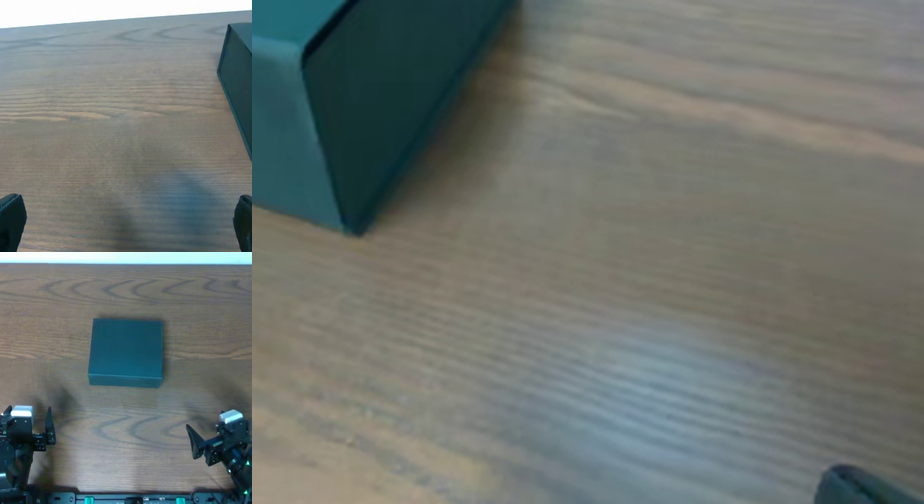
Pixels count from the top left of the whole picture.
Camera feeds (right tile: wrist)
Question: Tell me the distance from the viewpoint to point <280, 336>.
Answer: 24.0 centimeters.

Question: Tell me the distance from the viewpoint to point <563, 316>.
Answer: 25.4 centimeters.

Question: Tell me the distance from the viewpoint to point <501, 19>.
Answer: 34.5 centimeters.

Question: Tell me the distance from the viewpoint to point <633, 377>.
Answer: 24.1 centimeters.

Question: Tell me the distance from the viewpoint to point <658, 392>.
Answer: 23.8 centimeters.

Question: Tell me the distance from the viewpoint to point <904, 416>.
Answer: 24.0 centimeters.

